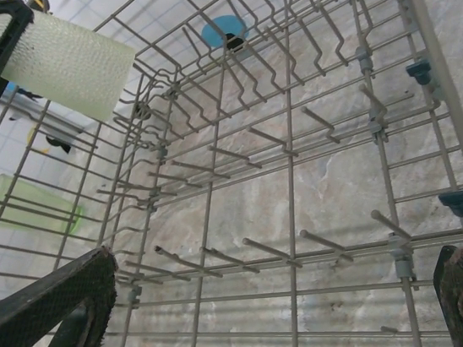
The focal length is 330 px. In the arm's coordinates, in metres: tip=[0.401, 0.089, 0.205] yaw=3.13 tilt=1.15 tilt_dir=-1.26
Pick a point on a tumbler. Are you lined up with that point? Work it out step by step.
Tumbler: at (65, 64)
Where the gripper would land if lowered straight down: (437, 322)
Error right in the image: about -0.193 m
Error up in the image: about 0.185 m
Image right, in the arm's axes = (cos(yaw), sin(yaw)) = (cos(3.13), sin(3.13)) = (-1.000, 0.012)
Image up, in the arm's axes = (-sin(yaw), cos(yaw)) = (-0.012, -1.000)
Move = error right * image right + error up * image up = -0.193 * (-1.000, 0.012) + 0.185 * (-0.012, -1.000) = (0.191, -0.187) m
Goal = tip + move = (0.401, 0.089) + (0.191, -0.187) = (0.592, -0.098) m
Distance to move = sqrt(0.191^2 + (-0.187)^2) = 0.267 m
Lined up (within 0.02 m)? 0.267 >= 0.02, so no
